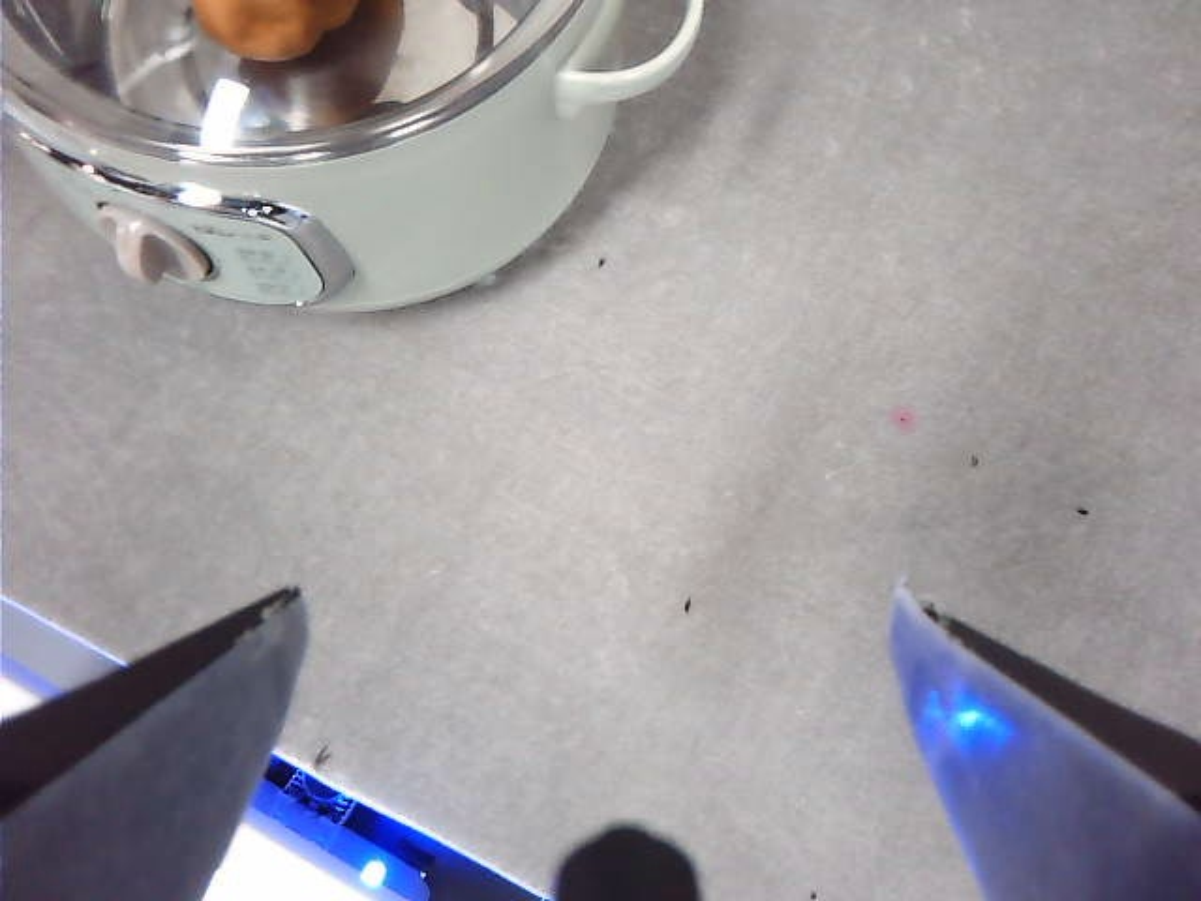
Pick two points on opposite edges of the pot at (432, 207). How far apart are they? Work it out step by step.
Physical size: about 21.3 cm
Opposite edges: (29, 155), (599, 155)
Apparent size = 599 - 29 = 570 px
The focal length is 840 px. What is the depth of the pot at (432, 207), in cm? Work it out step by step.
Distance = focal length * physical size / apparent size = 840 * 21.3 / 570 = 31.4 cm
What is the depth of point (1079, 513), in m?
0.395
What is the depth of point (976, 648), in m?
0.094
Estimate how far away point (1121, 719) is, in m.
0.078
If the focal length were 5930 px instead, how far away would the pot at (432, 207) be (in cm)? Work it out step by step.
Distance = focal length * physical size / apparent size = 5930 * 21.3 / 570 = 221.6 cm
